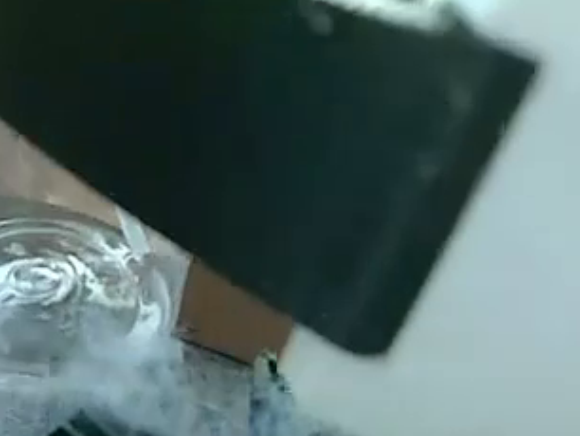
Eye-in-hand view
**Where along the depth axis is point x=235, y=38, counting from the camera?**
53mm

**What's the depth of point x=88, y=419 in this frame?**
112mm

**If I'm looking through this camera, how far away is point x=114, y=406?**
115mm

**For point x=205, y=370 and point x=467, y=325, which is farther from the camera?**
point x=205, y=370

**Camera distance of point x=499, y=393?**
58mm

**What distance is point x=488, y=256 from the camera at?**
53mm

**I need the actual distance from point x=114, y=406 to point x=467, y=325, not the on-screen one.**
71mm

